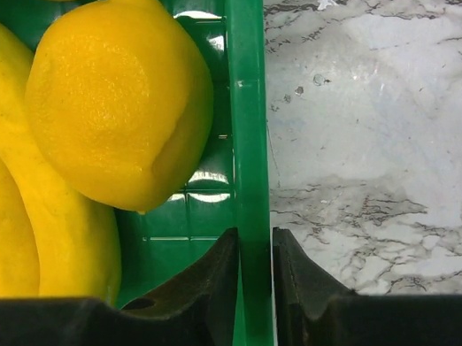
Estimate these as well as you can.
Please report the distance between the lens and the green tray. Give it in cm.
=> 16.2
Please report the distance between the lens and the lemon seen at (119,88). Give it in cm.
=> 11.5
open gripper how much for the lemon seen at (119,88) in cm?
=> 7.0
